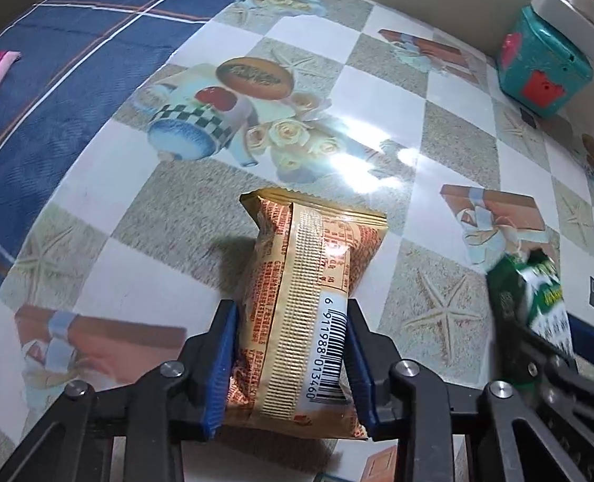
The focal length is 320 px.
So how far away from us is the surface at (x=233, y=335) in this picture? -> 101 mm.
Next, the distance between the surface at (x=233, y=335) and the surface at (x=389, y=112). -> 175 mm.
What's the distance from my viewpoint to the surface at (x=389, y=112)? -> 200 mm.
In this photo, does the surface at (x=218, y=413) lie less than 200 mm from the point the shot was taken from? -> Yes.
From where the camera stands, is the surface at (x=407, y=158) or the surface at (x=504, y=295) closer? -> The surface at (x=504, y=295).
